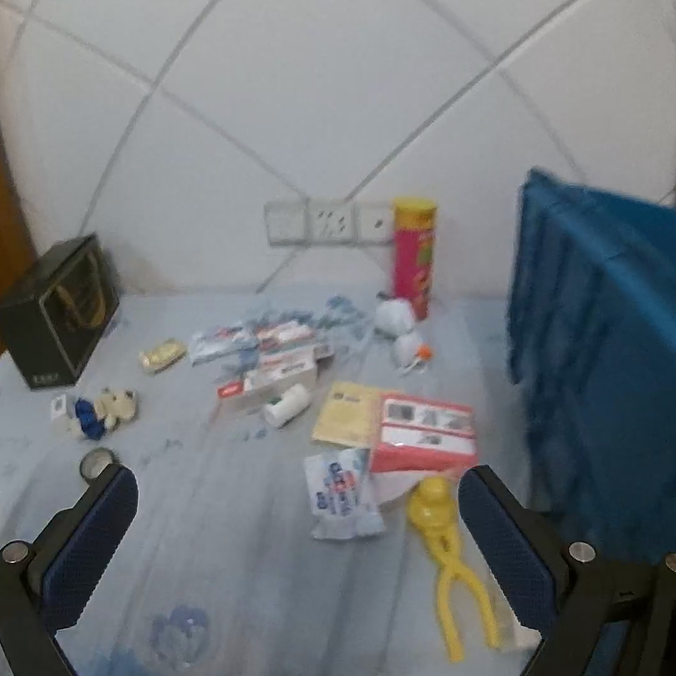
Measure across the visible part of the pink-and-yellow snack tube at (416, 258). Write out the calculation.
Physical span ≈ 6.3 cm
Edge pixels: (393, 258), (433, 259)
Apparent span = √((433 - 393)² + (259 - 258)²) = 40 px
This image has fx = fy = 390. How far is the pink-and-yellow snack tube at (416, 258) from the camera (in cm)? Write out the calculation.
Distance from the camera = focal length × physical span / apparent span = 390 × 6.3 / 40 = 61.4 cm
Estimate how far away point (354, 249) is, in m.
0.712
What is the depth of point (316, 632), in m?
0.292
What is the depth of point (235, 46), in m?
0.507
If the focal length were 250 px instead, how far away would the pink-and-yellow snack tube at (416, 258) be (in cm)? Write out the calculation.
Distance from the camera = focal length × physical span / apparent span = 250 × 6.3 / 40 = 39.4 cm
